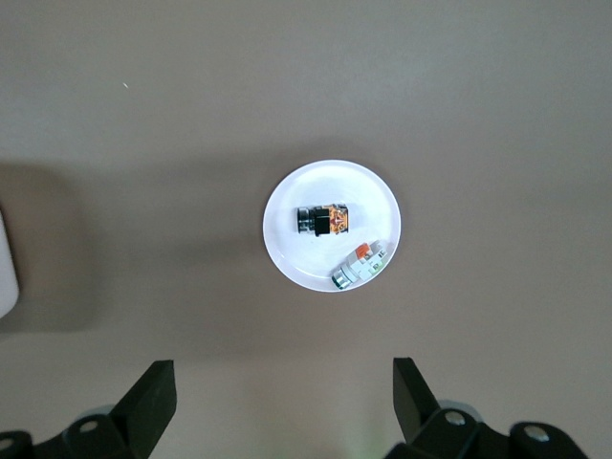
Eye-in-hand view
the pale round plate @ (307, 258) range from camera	52.9 centimetres
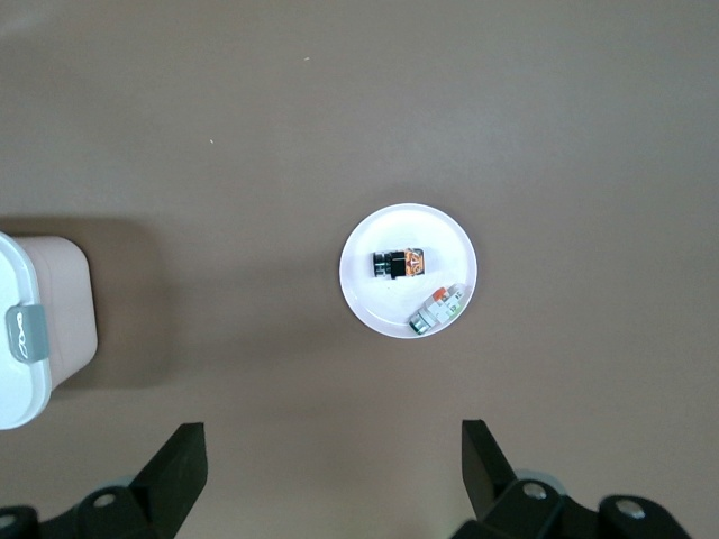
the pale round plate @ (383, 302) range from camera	61.3 centimetres
